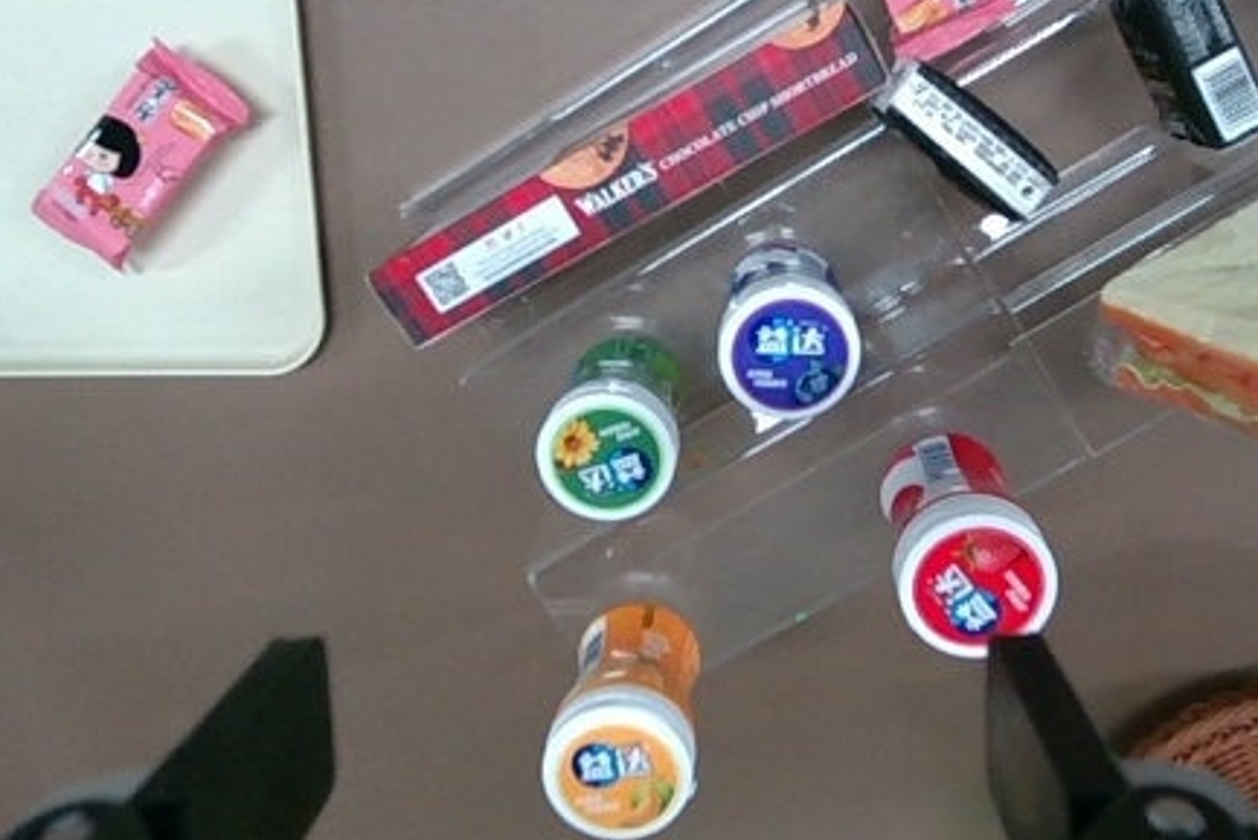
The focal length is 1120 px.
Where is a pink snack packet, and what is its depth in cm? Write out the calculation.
Position in the image: (129, 170)
Edges: (77, 243), (207, 72)
Apparent size = √((207 - 77)² + (243 - 72)²) = 215 px
Physical size ≈ 11.1 cm
Depth = focal length · physical size / apparent size = 1120 · 11.1 / 215 = 57.8 cm
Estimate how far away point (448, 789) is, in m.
0.665
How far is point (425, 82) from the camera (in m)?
0.578
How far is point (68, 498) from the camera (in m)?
0.630
